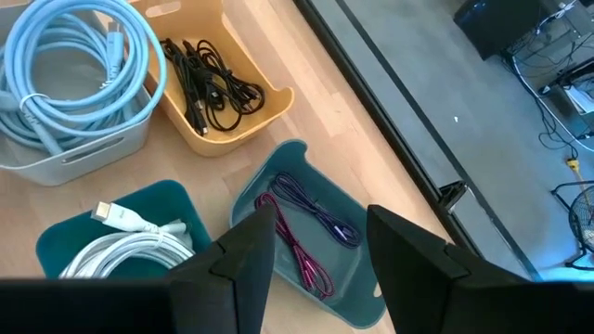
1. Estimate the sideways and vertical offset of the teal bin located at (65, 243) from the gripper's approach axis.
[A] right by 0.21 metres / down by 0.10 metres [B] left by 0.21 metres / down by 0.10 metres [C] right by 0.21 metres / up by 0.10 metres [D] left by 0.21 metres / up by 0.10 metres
B
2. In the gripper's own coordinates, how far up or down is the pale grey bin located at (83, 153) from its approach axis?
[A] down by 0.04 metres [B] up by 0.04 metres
A
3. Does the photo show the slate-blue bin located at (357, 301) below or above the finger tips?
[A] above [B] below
B
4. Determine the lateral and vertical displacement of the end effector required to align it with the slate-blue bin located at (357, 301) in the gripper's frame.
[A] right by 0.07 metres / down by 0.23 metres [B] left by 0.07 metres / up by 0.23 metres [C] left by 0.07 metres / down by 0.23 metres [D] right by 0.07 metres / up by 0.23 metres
A
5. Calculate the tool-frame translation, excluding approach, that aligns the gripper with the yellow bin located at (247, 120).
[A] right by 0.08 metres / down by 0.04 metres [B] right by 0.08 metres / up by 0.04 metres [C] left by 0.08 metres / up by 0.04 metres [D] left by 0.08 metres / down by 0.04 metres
D
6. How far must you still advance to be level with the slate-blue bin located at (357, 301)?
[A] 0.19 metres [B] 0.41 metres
A
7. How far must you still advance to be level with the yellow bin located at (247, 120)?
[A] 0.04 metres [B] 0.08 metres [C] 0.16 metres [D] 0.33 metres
D
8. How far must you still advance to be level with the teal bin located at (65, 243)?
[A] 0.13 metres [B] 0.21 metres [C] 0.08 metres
A
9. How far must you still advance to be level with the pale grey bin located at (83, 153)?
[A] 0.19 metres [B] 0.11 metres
A
